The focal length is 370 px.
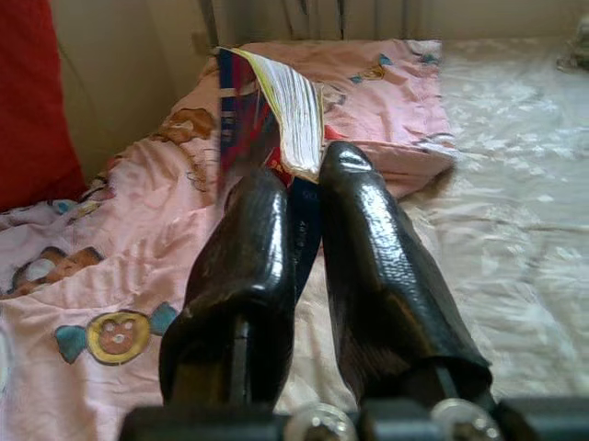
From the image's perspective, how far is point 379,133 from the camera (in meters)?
0.781

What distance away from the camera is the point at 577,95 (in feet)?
2.767

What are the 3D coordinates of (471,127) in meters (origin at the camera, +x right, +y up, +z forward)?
(0.393, 0.195, 0.794)

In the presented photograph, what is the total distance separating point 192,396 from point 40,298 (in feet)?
1.711

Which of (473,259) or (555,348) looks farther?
(473,259)

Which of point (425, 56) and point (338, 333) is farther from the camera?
point (425, 56)

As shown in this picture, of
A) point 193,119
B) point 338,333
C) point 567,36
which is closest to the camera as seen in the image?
point 338,333

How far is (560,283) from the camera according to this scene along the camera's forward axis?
19.41 inches

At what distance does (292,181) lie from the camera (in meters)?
0.084

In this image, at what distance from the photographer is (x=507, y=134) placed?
762mm

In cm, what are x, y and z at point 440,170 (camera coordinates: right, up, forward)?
(26.8, 8.3, 65.7)

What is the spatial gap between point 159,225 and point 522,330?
534 mm

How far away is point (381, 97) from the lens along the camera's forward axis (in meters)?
0.894

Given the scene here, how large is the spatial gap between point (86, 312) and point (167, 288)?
0.105 m

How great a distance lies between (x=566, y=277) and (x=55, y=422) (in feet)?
2.134

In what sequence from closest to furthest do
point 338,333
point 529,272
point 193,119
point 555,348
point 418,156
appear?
point 338,333 < point 555,348 < point 529,272 < point 418,156 < point 193,119

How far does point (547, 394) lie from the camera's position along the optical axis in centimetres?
39.1

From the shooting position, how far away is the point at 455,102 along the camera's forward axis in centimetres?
88.0

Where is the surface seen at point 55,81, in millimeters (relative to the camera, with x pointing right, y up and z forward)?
(-413, 237, 639)

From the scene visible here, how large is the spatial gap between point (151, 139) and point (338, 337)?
34.19 inches

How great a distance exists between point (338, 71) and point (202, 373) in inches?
41.37

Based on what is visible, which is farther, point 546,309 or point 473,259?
point 473,259

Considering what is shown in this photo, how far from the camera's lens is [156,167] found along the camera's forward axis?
0.749 m
